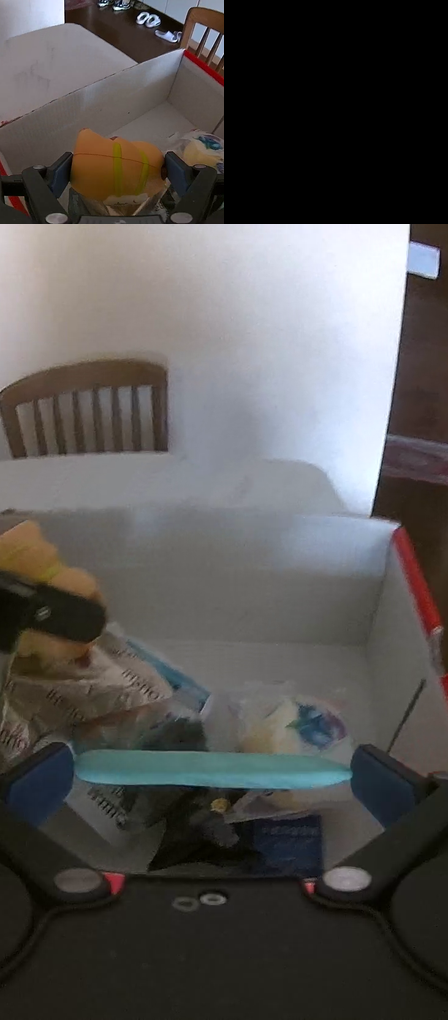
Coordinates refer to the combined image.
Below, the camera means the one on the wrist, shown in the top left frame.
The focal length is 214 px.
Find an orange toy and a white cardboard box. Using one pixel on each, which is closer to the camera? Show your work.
Orange toy: at (116, 166), depth ~ 11.9 cm
White cardboard box: at (138, 86), depth ~ 27.8 cm
Comparison: 11.9 < 27.8
Answer: orange toy
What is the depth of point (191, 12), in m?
0.728
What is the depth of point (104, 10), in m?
2.369
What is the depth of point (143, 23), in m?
2.215
